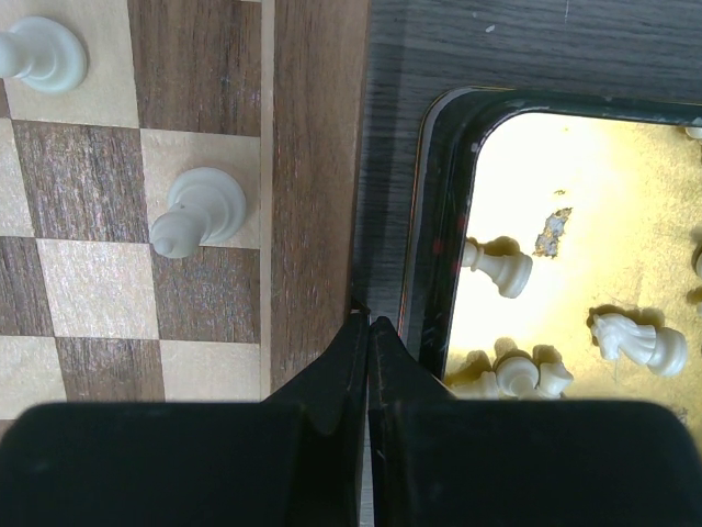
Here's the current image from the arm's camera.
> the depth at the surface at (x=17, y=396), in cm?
14.6 cm
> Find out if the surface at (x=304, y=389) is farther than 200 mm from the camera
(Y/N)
N
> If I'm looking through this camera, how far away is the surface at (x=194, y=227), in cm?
11.7 cm
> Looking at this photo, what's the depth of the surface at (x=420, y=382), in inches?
3.5 in
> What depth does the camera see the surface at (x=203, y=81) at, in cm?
11.4 cm
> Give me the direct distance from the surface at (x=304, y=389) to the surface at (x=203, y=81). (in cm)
7.6 cm
